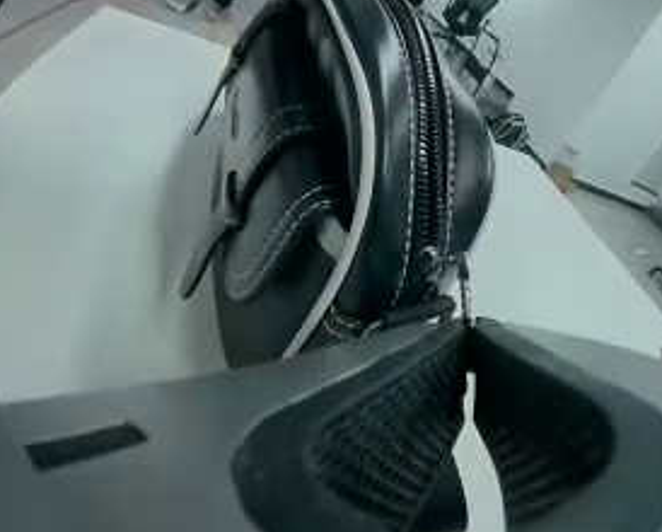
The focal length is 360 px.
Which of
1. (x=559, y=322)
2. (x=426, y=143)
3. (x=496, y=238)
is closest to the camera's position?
(x=426, y=143)

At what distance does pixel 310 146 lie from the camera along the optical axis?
13.3 cm

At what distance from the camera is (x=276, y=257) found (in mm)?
140

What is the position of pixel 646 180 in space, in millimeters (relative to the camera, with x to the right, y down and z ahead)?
(3660, -801, 3175)

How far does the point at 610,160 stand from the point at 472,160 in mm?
3978

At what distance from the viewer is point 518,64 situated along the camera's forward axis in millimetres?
3223

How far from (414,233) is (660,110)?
4.137 metres

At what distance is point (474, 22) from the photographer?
3.358 metres

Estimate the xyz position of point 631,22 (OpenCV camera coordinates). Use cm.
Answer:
(245.1, -196.7, 187.6)

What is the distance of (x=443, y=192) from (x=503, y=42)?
4.634m

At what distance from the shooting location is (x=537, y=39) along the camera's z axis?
9.672 ft

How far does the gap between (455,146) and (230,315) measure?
0.133 m

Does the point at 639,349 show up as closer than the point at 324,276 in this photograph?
No

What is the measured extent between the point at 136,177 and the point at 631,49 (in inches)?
135.40

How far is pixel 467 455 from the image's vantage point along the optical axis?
214 mm

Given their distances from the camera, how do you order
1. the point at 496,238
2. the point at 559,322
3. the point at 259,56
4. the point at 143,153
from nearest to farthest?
the point at 259,56, the point at 143,153, the point at 559,322, the point at 496,238

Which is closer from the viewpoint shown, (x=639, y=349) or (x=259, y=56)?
(x=259, y=56)

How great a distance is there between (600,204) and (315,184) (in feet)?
13.165

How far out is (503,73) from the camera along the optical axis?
342.7cm

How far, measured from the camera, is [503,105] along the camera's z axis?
11.108 feet

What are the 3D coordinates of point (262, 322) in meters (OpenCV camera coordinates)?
(-0.028, 0.023, 0.163)

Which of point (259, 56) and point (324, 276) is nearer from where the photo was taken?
point (324, 276)

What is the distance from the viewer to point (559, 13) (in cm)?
263.4
